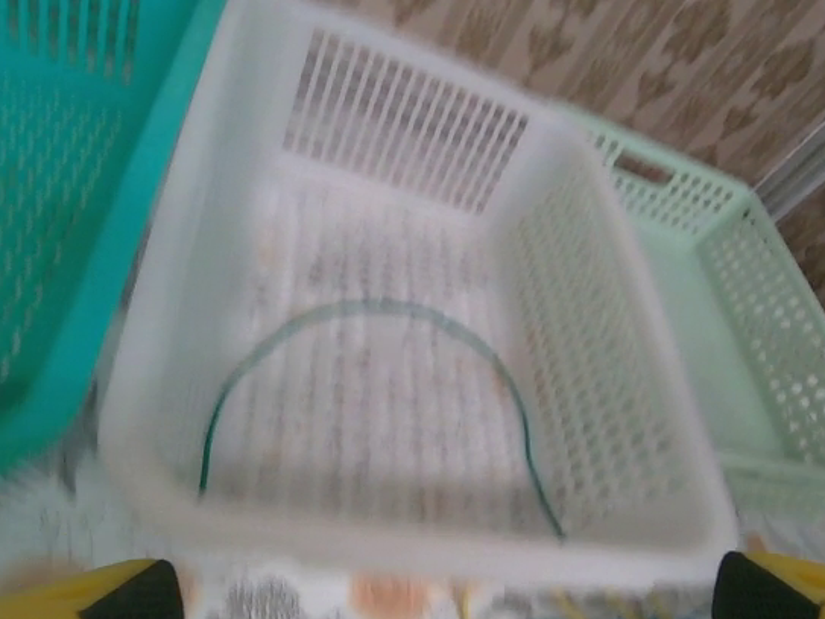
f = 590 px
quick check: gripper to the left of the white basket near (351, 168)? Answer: No.
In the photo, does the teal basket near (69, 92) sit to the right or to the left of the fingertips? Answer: Left.
